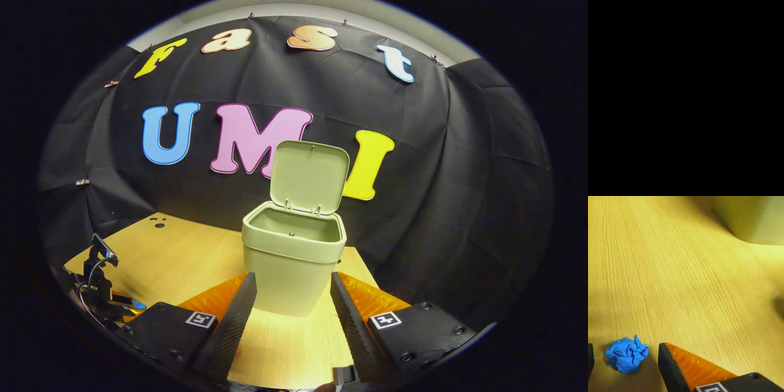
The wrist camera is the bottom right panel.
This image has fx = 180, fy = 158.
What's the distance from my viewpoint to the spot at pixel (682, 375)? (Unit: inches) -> Estimated at 4.1 in.
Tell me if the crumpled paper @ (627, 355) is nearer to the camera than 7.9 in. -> yep
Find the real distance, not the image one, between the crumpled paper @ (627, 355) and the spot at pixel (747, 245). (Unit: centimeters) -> Roughly 30.7 cm in a straight line.
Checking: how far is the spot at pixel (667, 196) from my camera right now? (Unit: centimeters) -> Maybe 41.2 cm.
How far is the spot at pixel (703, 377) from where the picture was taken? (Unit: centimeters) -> Around 10.2 cm.
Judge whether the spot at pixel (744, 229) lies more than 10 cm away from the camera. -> yep
